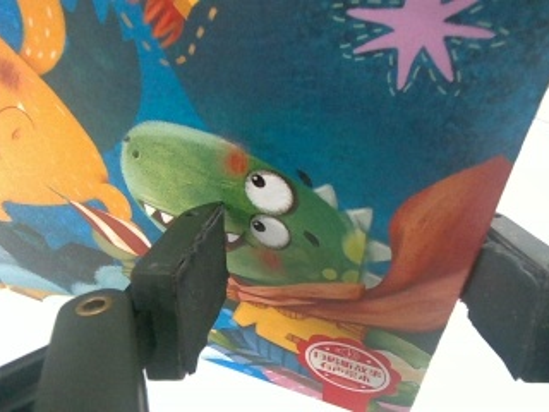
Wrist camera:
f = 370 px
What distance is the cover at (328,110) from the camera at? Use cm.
Depth: 7.1 cm.
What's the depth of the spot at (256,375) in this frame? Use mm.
About 167 mm from the camera.
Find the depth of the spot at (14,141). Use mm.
It's roughly 120 mm from the lens.
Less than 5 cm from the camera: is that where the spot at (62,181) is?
no
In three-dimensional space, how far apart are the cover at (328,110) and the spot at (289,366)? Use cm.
Just about 11.5 cm.
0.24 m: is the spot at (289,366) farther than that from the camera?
no
